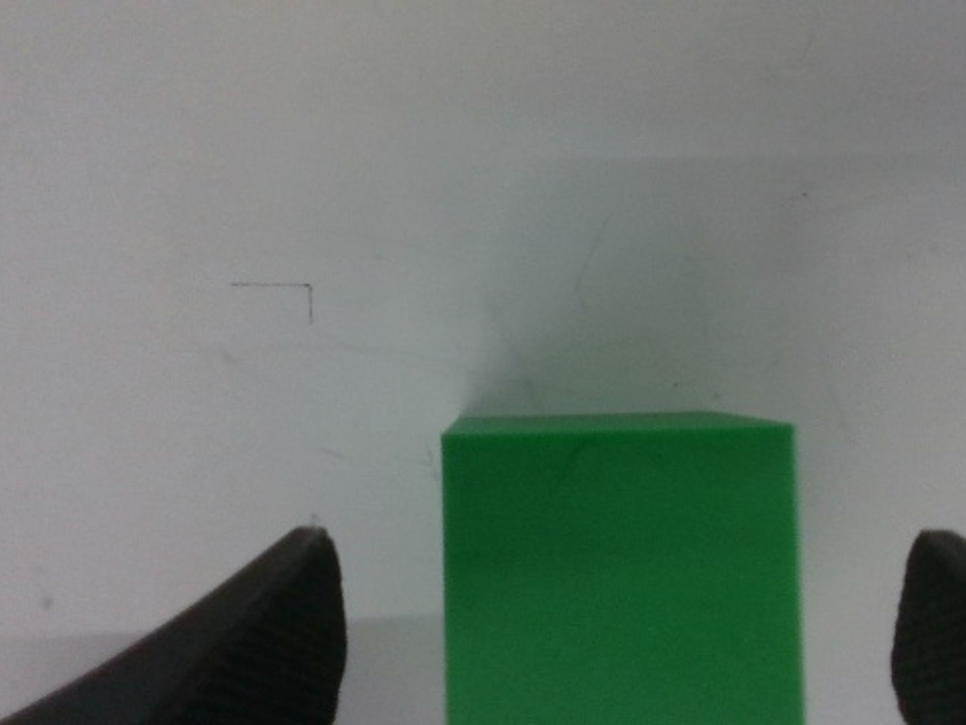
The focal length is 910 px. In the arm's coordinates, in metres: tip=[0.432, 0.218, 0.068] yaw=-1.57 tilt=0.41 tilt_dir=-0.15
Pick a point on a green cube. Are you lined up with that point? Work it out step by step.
Green cube: pixel (624, 564)
Going straight down, the gripper lands at: (608, 584)
Offset right in the image ~ 0.003 m
Offset up in the image ~ 0.002 m
Image right, in the arm's axes = (cos(yaw), sin(yaw)) = (cos(-1.57), sin(-1.57)) = (0.001, -1.000)
Image up, in the arm's axes = (-sin(yaw), cos(yaw)) = (1.000, 0.001)
Move = offset right * image right + offset up * image up = 0.003 * (0.001, -1.000) + 0.002 * (1.000, 0.001) = (0.002, -0.003) m
Goal = tip + move = (0.432, 0.218) + (0.002, -0.003) = (0.434, 0.215) m
Distance to move = sqrt(0.002**2 + (-0.003)**2) = 0.004 m
Lined up (within 0.02 m)? 0.004 < 0.02, so yes
